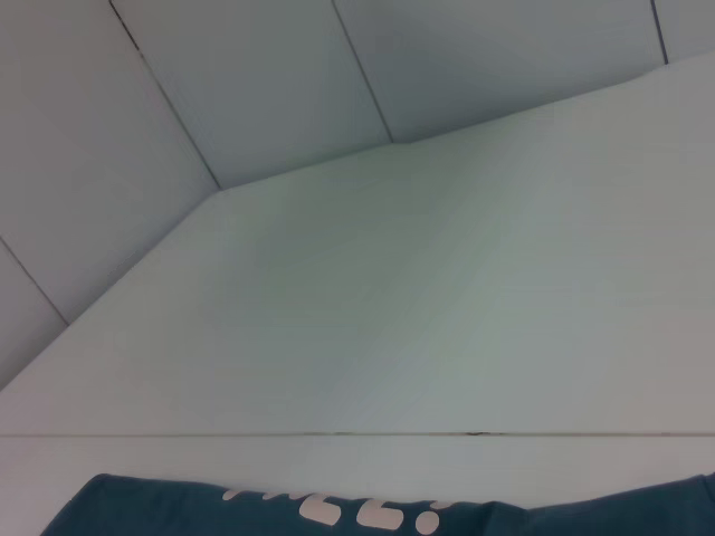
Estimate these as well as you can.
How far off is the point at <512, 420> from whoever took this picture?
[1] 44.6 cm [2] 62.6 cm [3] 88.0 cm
[1] 44.6 cm
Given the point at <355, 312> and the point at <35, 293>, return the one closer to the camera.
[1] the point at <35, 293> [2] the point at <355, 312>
[2] the point at <355, 312>
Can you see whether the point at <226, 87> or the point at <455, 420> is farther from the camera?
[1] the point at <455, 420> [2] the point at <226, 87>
[2] the point at <226, 87>
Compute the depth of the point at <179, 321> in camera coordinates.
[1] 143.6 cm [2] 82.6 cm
[2] 82.6 cm
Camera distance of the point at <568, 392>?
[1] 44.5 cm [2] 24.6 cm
[1] 44.5 cm
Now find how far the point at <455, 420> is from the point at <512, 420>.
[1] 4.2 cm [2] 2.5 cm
[1] 4.2 cm
